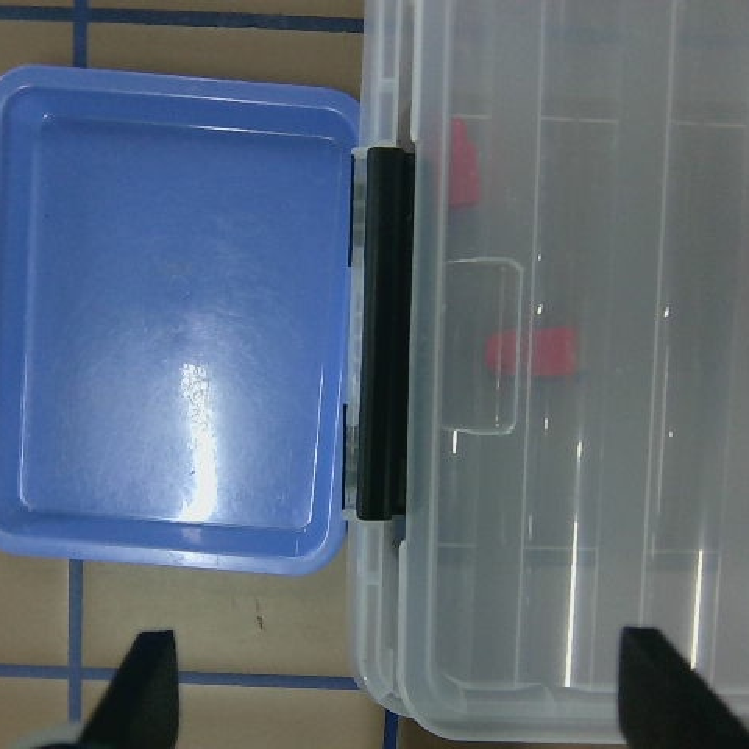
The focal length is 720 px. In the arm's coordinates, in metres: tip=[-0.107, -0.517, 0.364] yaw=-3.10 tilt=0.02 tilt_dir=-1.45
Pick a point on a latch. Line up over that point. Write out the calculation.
Latch: pixel (381, 326)
Spot straight below the gripper: (372, 466)
Gap right in the image: about 0.005 m
Gap up in the image: about 0.066 m
Image right, in the arm's axes = (cos(yaw), sin(yaw)) = (cos(-3.10), sin(-3.10)) = (-0.999, -0.042)
Image up, in the arm's axes = (-sin(yaw), cos(yaw)) = (0.042, -0.999)
Move = gap right * image right + gap up * image up = 0.005 * (-0.999, -0.042) + 0.066 * (0.042, -0.999) = (-0.002, -0.066) m
New position = tip + move = (-0.107, -0.517) + (-0.002, -0.066) = (-0.109, -0.583) m
Distance to move = sqrt((-0.002)^2 + (-0.066)^2) = 0.066 m
Lined up before the move (within 0.02 m)? 0.066 >= 0.02, so no
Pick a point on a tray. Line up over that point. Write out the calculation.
Tray: pixel (156, 314)
Spot straight below the gripper: (372, 466)
Gap right in the image: about -0.147 m
Gap up in the image: about 0.073 m
Image right, in the arm's axes = (cos(yaw), sin(yaw)) = (cos(-3.10), sin(-3.10)) = (-0.999, -0.042)
Image up, in the arm's axes = (-sin(yaw), cos(yaw)) = (0.042, -0.999)
Move = gap right * image right + gap up * image up = -0.147 * (-0.999, -0.042) + 0.073 * (0.042, -0.999) = (0.150, -0.067) m
New position = tip + move = (-0.107, -0.517) + (0.150, -0.067) = (0.043, -0.584) m
Distance to move = sqrt(0.150^2 + (-0.067)^2) = 0.164 m
Lined up before the move (within 0.02 m)? 0.164 >= 0.02, so no
